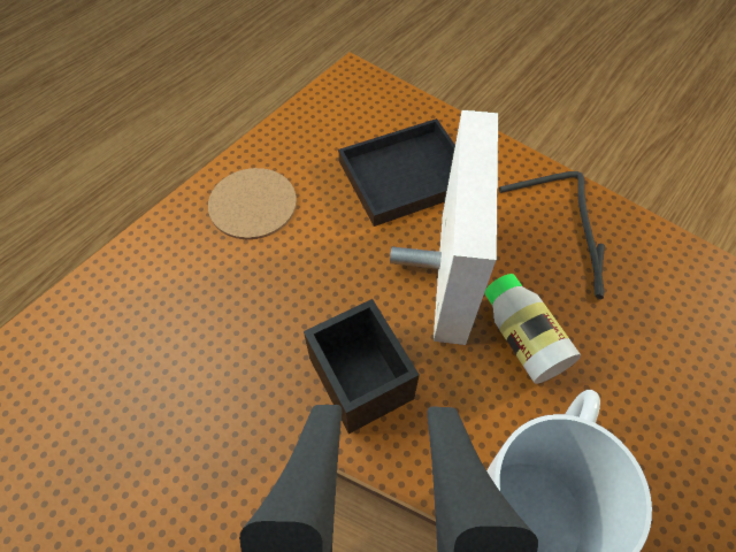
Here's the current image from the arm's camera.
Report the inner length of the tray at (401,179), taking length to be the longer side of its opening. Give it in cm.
roughly 11 centimetres

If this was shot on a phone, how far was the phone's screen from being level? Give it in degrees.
roughly 31 deg

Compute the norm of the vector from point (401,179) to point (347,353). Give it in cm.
roughly 20 centimetres

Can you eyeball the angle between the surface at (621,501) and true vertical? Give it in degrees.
roughly 2 deg

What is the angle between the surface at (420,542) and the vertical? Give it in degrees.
roughly 90 deg

